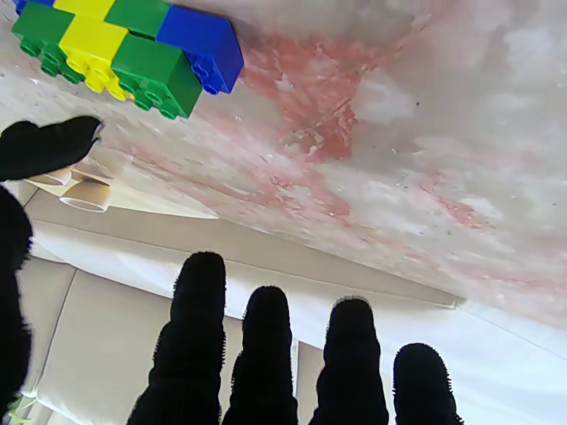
- To slide the yellow brick located at x=92, y=37 away from the blue brick located at x=198, y=32, which way should I push it, right or left, from the camera's view?
- left
- Which direction, left or right as seen in the image, should the blue brick located at x=198, y=32 be nudged to get it closer to the yellow brick located at x=92, y=37?
- left
